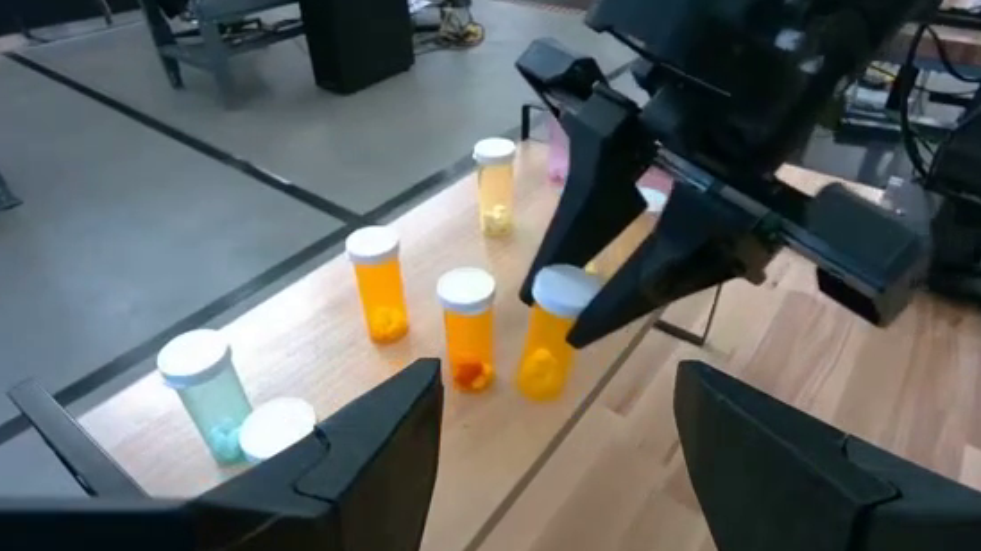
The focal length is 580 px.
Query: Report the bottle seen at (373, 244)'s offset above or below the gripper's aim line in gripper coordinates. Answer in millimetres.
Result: 22 mm down
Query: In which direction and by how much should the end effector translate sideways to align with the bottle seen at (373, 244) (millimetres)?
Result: 82 mm left
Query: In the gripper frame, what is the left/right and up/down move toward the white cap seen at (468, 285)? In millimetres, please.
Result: 33 mm left, 32 mm down
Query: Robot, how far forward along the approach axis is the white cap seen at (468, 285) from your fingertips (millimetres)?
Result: Approximately 148 mm
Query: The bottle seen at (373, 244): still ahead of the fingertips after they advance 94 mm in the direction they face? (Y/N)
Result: Y
